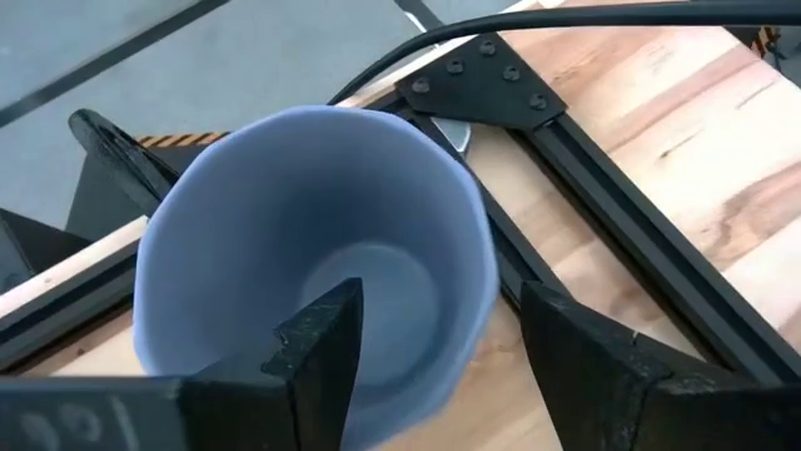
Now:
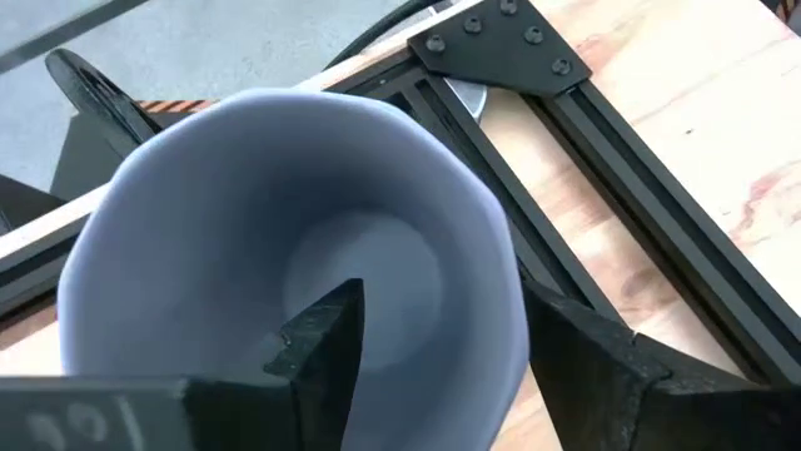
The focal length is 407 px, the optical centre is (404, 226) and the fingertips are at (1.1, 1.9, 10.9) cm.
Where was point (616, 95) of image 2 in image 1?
[591, 126]
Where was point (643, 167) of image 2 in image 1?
[619, 191]
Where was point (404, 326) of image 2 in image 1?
[402, 346]
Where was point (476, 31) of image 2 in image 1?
[458, 73]
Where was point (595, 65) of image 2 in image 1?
[569, 99]
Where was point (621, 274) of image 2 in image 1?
[606, 294]
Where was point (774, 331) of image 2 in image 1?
[750, 343]
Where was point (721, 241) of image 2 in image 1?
[697, 258]
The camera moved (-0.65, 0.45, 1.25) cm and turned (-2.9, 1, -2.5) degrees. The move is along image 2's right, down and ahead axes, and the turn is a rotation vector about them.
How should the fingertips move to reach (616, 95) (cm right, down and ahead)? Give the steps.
In image 1: (591, 126)
Lens distortion: small
Corrected for the turn = (591, 126) rotated by (2.9, -1, 2.5) degrees = (590, 113)
Parallax in x = 590 - 616 = -26 px
Pixels from centre = 590 - 404 = 186 px
Depth = (focal length × move right - pixels from centre × move ahead) / parallax = (407 × (-0.65) - 186 × 1.25) / (-26) = (-264.55 - 232.5) / (-26) = -497.05 / (-26) = 19.1 cm
Right of the camera = (x - centre x) × depth / focal length = (616 - 404) × 19.1 / 407 = 9.9 cm
Down from the camera = (y - centre y) × depth / focal length = (95 - 226) × 19.1 / 407 = -6.1 cm
Offset = (right, down, depth) - fingertips = (9.9, -6.1, 19.1) - (1.1, 1.9, 10.9) = (8.8, -8.0, 8.2) cm
Between the fingers? no
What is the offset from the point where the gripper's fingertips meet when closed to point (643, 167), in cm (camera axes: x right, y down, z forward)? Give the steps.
In image 1: (619, 191)
Lens distortion: small
Corrected for the turn = (619, 191) rotated by (2.9, -1, 2.5) degrees = (613, 180)
Parallax in x = 613 - 643 = -30 px
Pixels from centre = 613 - 404 = 209 px
Depth = (focal length × move right - pixels from centre × move ahead) / parallax = (407 × (-0.65) - 209 × 1.25) / (-30) = (-264.55 - 261.25) / (-30) = -525.8 / (-30) = 17.5 cm
Right of the camera = (x - centre x) × depth / focal length = (643 - 404) × 17.5 / 407 = 10.3 cm
Down from the camera = (y - centre y) × depth / focal length = (167 - 226) × 17.5 / 407 = -2.5 cm
Offset = (right, down, depth) - fingertips = (10.3, -2.5, 17.5) - (1.1, 1.9, 10.9) = (9.2, -4.4, 6.6) cm
Between the fingers? no
